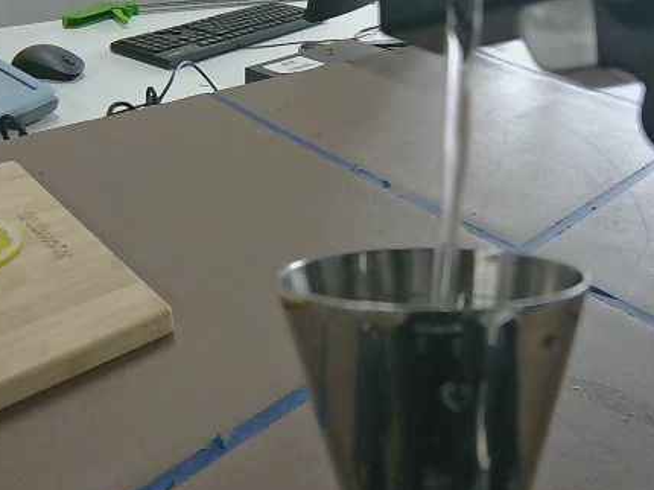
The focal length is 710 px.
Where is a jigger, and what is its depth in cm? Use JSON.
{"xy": [435, 391], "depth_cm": 9.4}
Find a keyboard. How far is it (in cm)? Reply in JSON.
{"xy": [203, 38], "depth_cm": 122.6}
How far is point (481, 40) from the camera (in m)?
0.180
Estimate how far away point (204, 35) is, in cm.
124.6
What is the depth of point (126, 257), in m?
0.478
